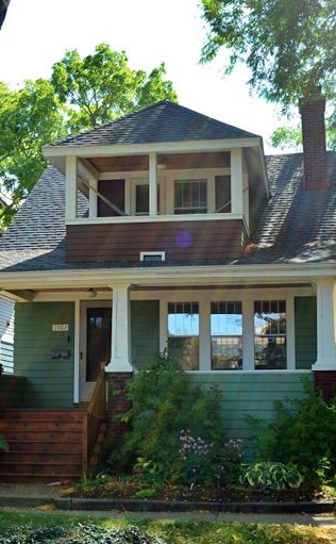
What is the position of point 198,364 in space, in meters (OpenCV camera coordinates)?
(0.58, 1.78, 16.11)

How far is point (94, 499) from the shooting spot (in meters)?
11.6

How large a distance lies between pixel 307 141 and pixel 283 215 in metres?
1.81

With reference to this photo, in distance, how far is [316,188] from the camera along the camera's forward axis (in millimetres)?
18395

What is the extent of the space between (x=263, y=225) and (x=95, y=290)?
3780mm

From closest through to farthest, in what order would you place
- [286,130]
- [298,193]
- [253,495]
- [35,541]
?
[35,541] < [253,495] < [298,193] < [286,130]

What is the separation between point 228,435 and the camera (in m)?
14.3

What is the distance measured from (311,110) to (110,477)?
9.15 metres

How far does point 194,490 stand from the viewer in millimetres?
12136

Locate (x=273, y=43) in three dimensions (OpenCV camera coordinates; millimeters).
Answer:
(2160, -4669, 17036)

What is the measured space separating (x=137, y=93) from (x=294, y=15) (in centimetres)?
1989

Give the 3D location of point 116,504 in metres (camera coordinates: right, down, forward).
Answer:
(-0.71, 3.17, 11.44)

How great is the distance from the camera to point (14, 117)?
35.3m

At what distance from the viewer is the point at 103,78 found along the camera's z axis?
35606 mm

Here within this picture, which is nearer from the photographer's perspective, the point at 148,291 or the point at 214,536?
the point at 214,536

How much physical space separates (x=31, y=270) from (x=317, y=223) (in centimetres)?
589

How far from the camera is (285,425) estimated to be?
13.1 metres

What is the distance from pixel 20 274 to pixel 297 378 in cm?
513

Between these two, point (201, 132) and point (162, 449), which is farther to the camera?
point (201, 132)

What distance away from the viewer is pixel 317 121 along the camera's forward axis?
706 inches

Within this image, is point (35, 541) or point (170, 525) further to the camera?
point (170, 525)

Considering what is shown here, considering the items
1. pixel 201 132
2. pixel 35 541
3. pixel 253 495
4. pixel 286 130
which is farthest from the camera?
pixel 286 130

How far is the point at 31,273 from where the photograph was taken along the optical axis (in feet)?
48.2
